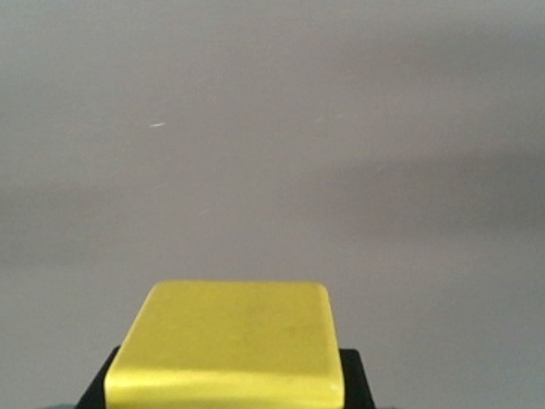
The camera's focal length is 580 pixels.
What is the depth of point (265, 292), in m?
0.160
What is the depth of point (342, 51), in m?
0.367
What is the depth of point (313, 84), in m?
0.374
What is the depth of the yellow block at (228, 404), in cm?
12.1
